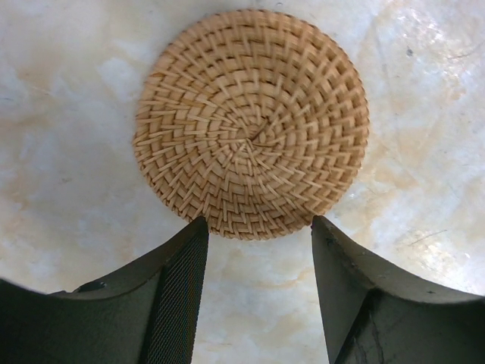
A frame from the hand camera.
Prompt: In this picture, how far from the camera is the woven coaster at column 251, row 125?
Response: 13.7 centimetres

Prompt: Need depth of point column 220, row 214 from the camera.
Response: 15.1 centimetres

Prompt: Point column 160, row 24 or point column 346, row 205: which one is nearer the camera?
Response: Point column 160, row 24

Prompt: Estimate depth: point column 419, row 209.
Response: 15.7 centimetres

